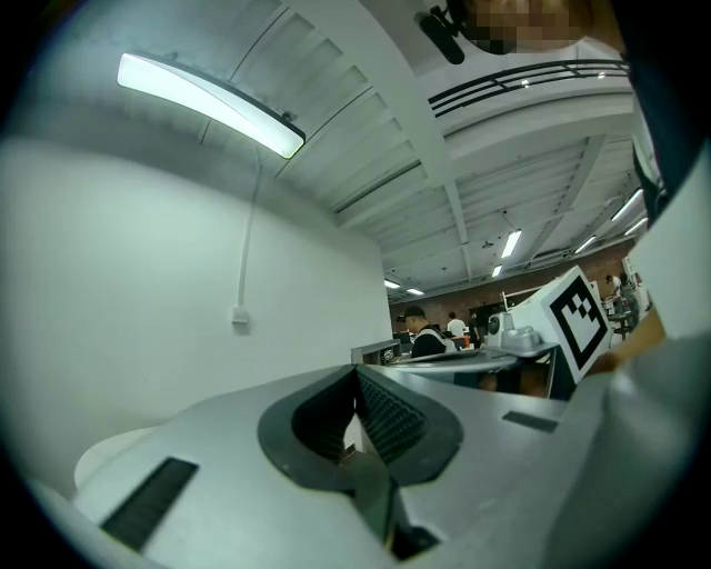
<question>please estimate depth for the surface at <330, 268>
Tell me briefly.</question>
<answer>The surface at <330, 268> sits 5.4 ft from the camera.</answer>
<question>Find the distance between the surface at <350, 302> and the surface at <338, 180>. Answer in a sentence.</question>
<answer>The Euclidean distance from the surface at <350, 302> to the surface at <338, 180> measures 4.1 ft.</answer>
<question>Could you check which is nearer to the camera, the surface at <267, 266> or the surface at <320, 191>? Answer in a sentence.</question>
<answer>The nearer to the camera, of the surface at <267, 266> and the surface at <320, 191>, is the surface at <267, 266>.</answer>
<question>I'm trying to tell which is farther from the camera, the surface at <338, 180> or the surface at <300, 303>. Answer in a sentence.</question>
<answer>Seen from the camera, of the surface at <338, 180> and the surface at <300, 303> the further one is the surface at <338, 180>.</answer>
